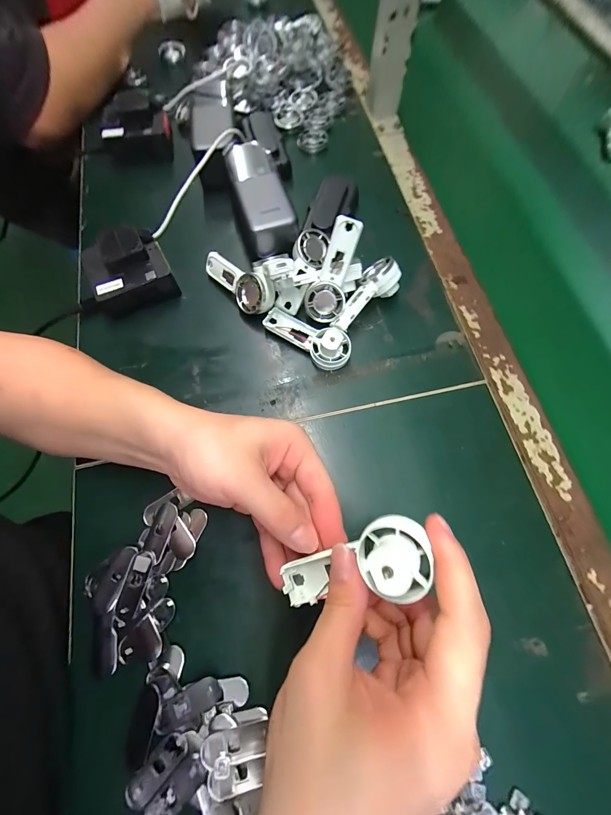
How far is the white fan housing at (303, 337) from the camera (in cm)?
31.6
